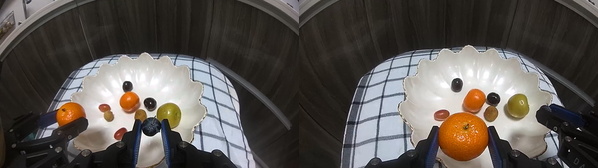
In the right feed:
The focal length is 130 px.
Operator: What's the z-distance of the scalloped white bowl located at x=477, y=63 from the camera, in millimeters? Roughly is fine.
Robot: 308 millimetres
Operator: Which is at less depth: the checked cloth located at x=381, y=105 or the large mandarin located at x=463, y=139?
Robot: the large mandarin
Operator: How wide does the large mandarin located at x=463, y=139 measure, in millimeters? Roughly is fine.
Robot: 42 millimetres
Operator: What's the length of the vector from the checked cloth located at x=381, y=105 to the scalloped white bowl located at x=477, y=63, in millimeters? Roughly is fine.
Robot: 249 millimetres
